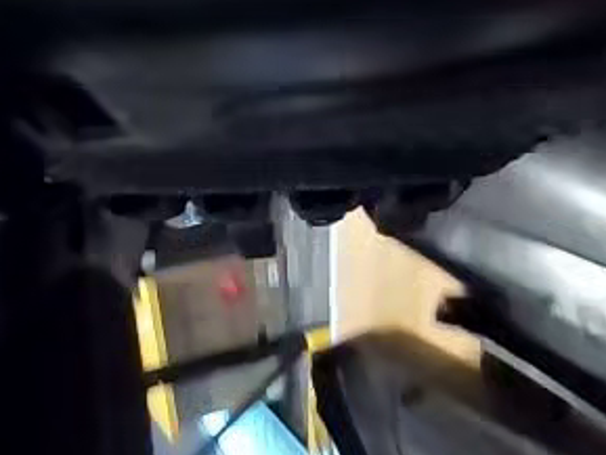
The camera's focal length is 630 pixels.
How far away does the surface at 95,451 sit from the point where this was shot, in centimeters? Roughly 5.6 cm from the viewpoint.
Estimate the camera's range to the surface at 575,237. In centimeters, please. Close to 24.5 cm.
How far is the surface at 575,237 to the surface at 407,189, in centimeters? Roughly 17.4 cm in a straight line.
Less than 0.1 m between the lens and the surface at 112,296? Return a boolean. True
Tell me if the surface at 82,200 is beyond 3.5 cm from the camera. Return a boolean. True
